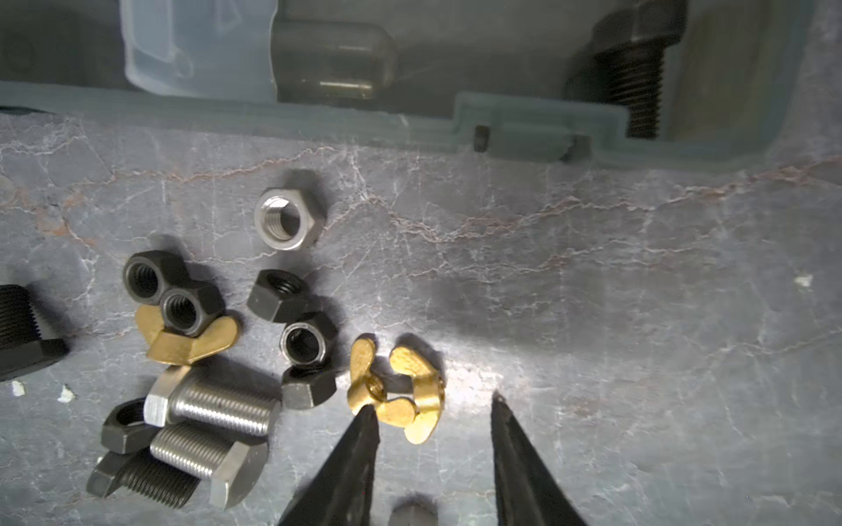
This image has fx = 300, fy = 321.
> What's the straight-line gap from fingertip to the black hex nut @ x=156, y=269?
13.5 cm
> Estimate the distance from the camera to the brass wing nut @ x=173, y=349.
13.0 cm
> Is the gripper more to the left than the brass wing nut @ x=173, y=349 is? True or false?
False
